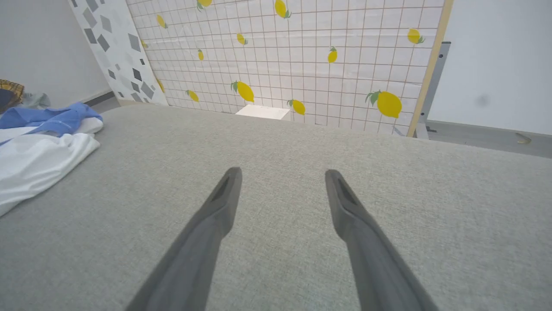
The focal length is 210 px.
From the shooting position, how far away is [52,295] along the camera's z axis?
0.155m

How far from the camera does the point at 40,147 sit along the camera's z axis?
10.09 inches

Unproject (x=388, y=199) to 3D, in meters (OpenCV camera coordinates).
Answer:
(0.105, 0.042, 0.197)

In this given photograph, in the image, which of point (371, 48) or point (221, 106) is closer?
point (371, 48)

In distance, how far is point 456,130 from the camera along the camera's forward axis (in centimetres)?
85.8

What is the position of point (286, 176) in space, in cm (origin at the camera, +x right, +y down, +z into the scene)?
(1.2, 2.4, 23.7)

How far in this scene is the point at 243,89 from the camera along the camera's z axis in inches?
38.36

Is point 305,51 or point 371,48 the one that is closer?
point 371,48

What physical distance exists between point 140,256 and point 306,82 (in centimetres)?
77.5

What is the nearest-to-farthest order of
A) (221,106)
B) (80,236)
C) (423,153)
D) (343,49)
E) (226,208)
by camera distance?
(226,208), (80,236), (423,153), (343,49), (221,106)

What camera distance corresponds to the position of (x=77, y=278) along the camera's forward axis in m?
0.164

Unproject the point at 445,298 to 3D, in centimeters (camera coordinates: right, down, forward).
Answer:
(10.7, 9.1, 12.9)

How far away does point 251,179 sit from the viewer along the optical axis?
0.775 feet

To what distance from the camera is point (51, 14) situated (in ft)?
4.484

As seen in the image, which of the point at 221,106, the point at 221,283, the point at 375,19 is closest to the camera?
the point at 221,283

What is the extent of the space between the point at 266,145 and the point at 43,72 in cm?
207.8

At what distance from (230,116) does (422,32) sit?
59.0 centimetres

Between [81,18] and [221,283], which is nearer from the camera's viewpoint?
[221,283]

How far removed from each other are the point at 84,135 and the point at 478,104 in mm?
1151

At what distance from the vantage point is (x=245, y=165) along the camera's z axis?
259 mm

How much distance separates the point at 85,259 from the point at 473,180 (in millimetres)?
373

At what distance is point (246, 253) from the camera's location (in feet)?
0.549

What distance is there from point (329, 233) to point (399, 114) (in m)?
0.706
